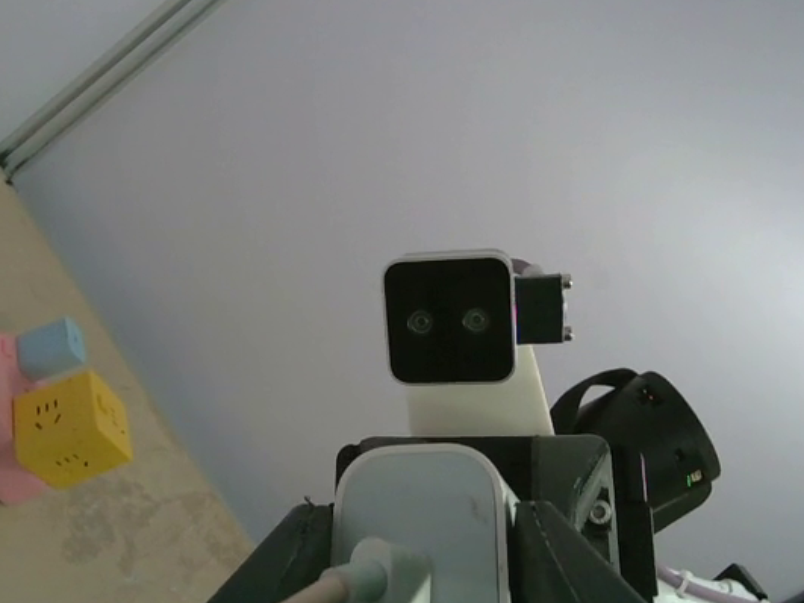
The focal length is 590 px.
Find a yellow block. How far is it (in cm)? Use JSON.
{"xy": [70, 423], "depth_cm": 42.7}
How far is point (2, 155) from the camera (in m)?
0.750
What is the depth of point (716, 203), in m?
0.691
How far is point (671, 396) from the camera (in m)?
0.253
